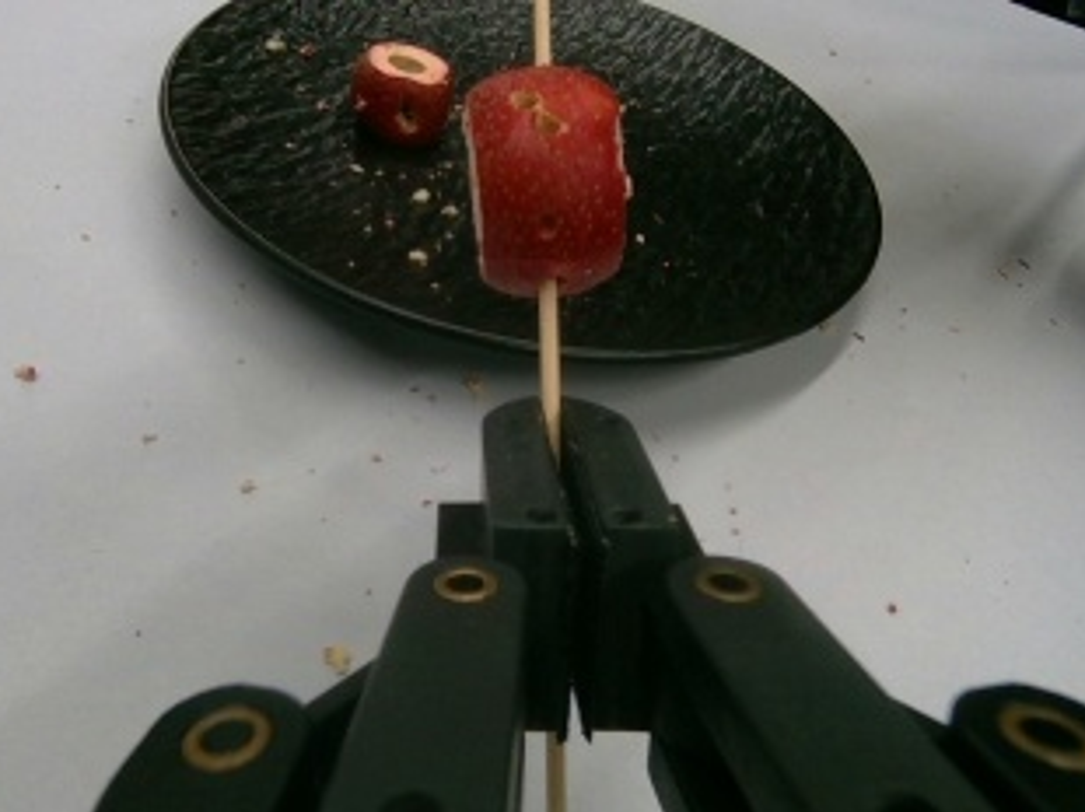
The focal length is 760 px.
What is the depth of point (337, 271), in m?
0.17
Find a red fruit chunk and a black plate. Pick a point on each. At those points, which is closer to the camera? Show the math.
Red fruit chunk: pixel (547, 180), depth ≈ 8.3 cm
Black plate: pixel (754, 211), depth ≈ 22.5 cm
Compare the depths: 8.3 < 22.5
Closer to the camera: red fruit chunk
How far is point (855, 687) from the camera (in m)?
0.05
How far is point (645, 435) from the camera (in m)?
0.18
